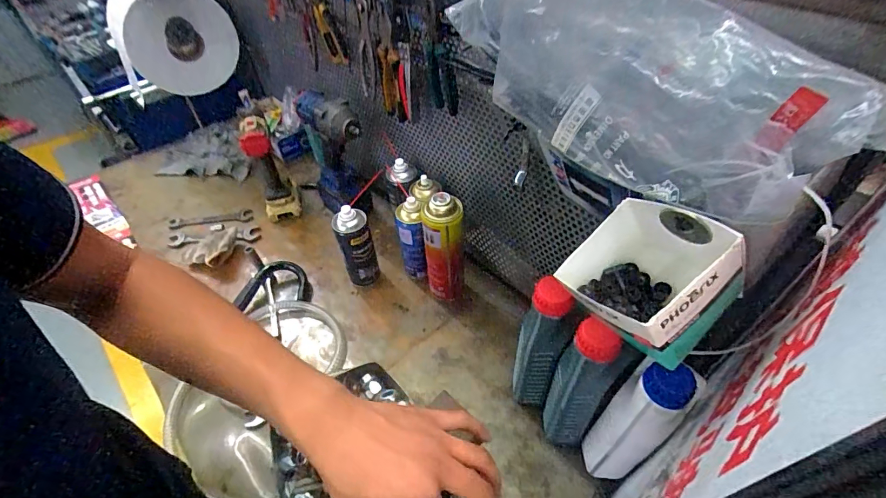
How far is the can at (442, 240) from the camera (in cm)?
74.4
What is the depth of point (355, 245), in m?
0.768
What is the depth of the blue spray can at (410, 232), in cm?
80.2
